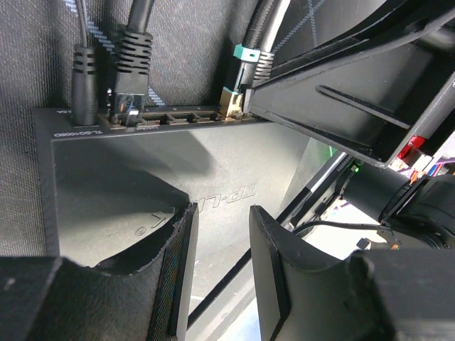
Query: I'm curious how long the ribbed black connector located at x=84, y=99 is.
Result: 2.6 cm.
